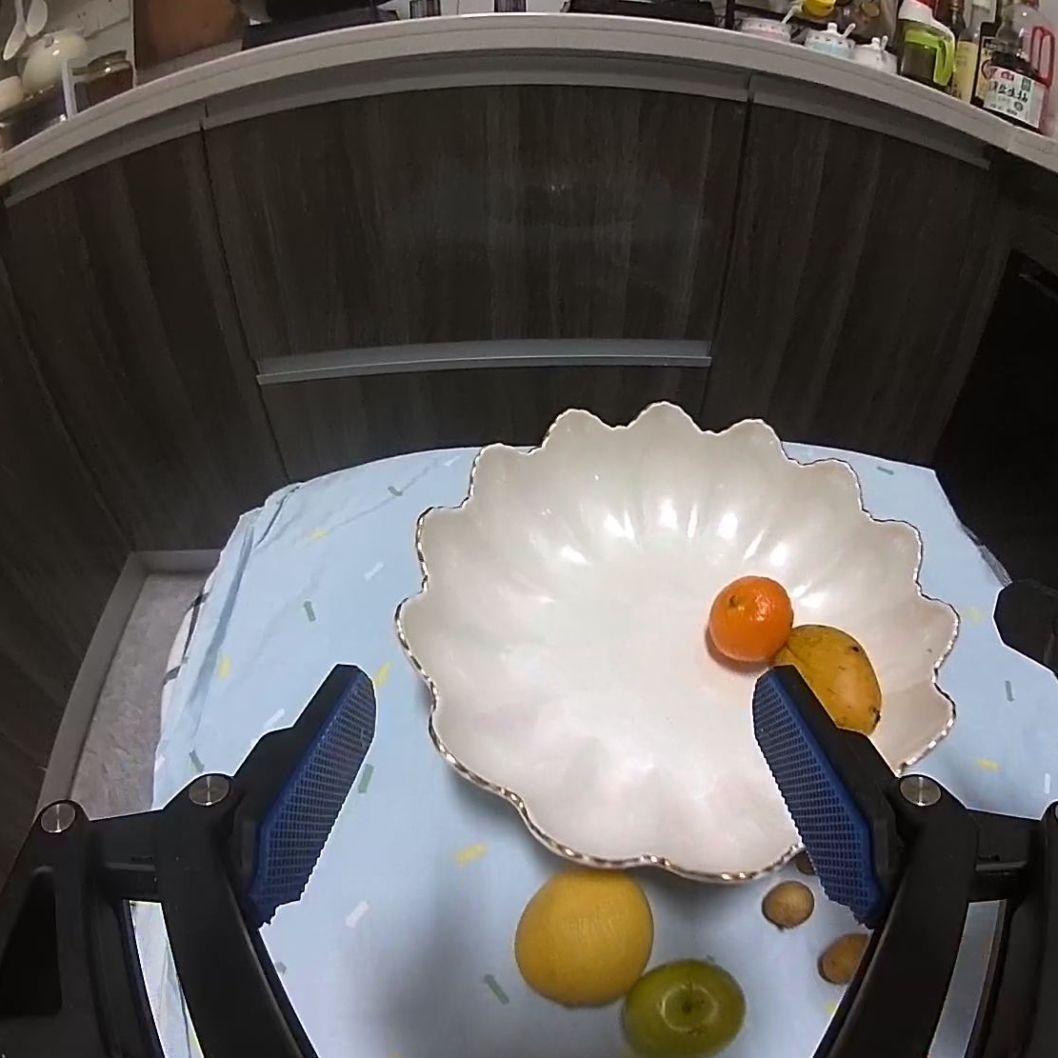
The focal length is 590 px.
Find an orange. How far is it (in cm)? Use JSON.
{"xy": [748, 620], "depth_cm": 28.8}
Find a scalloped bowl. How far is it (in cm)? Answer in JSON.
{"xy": [551, 633], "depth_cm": 32.3}
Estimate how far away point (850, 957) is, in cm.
17.7
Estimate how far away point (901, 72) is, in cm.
60.9
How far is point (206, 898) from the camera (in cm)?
5.1
